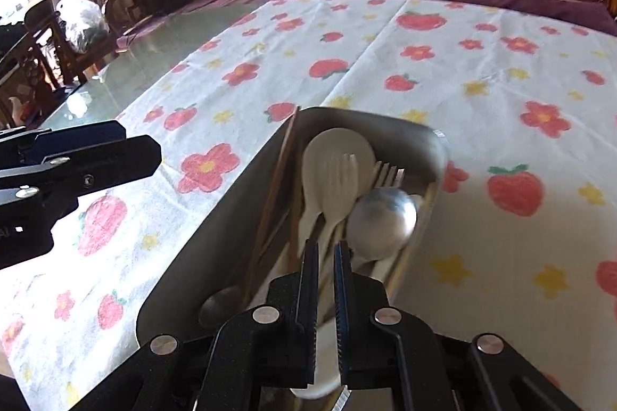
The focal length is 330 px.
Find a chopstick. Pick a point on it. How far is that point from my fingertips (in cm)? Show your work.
Where the fingertips would meet: at (327, 261), depth ≈ 12.9 cm
Chopstick: at (289, 130), depth ≈ 23.6 cm
Ahead = object depth - fingertip depth = 23.6 - 12.9 = 10.7 cm
Right of the fingertips ≈ -2.7 cm
Down from the fingertips ≈ -6.6 cm
Total distance = √(ahead² + right² + down²) = √(10.7² + (-2.7)² + (-6.6)²) = 12.9 cm
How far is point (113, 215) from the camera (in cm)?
28.9
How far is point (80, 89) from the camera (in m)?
0.62
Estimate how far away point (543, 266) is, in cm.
17.8
